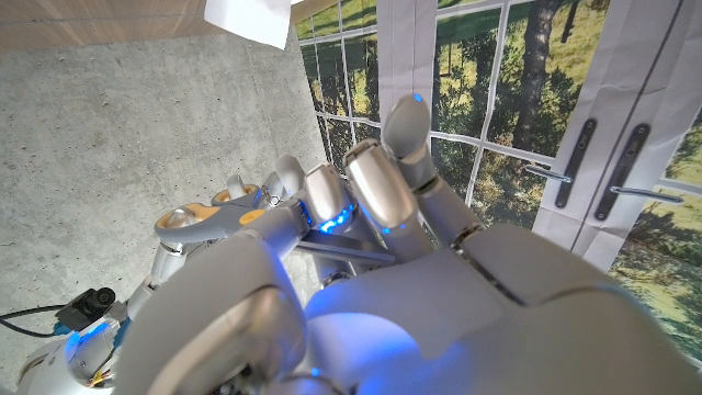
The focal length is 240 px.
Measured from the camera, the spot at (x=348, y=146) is 31.5 inches away.
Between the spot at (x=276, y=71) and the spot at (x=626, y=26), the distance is 31.2 inches.
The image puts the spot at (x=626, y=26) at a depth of 11.0 inches.
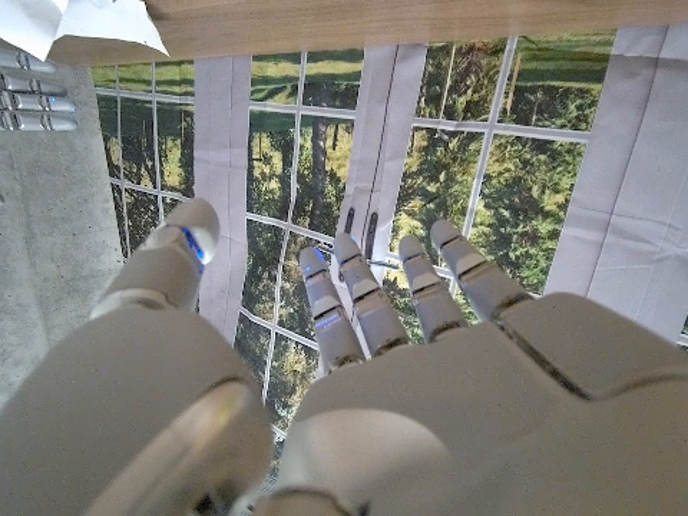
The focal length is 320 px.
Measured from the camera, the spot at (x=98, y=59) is 29.2 inches away.
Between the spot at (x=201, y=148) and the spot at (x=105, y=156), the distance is 14.1 inches.
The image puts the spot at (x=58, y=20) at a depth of 13.2 inches.
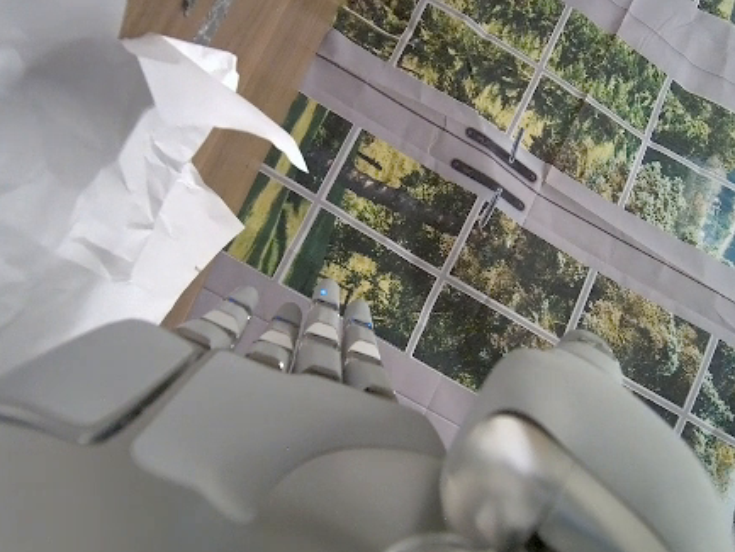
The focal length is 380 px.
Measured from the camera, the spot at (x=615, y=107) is 22.9 inches away.
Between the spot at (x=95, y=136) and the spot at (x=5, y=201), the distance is 1.9 inches.
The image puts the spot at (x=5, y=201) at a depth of 6.1 inches.
